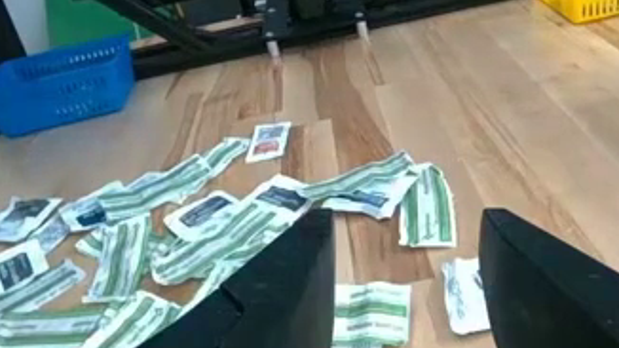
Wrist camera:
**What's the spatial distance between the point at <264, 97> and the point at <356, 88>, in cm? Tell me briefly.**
roughly 9.3 cm

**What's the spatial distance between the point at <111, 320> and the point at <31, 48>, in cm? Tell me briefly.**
roughly 51.4 cm

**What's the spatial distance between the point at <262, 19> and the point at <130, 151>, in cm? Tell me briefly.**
roughly 26.6 cm

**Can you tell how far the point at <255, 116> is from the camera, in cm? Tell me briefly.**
It's 57.4 cm away.

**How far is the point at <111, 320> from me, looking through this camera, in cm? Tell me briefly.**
The point at <111, 320> sits about 36.2 cm away.

